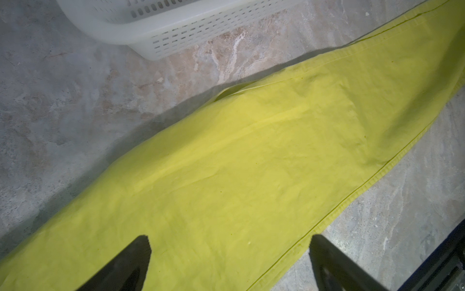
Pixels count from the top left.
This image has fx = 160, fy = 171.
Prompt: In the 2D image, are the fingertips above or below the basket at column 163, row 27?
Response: below

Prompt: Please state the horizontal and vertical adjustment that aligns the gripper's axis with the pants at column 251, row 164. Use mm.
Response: right: 33 millimeters; down: 44 millimeters

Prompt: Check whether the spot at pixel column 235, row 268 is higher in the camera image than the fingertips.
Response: no

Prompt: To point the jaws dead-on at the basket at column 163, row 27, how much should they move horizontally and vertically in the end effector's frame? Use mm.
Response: left: 55 millimeters; up: 110 millimeters

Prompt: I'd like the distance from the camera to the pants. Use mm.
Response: about 245 millimeters

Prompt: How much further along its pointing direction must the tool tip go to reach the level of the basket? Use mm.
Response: about 100 millimeters

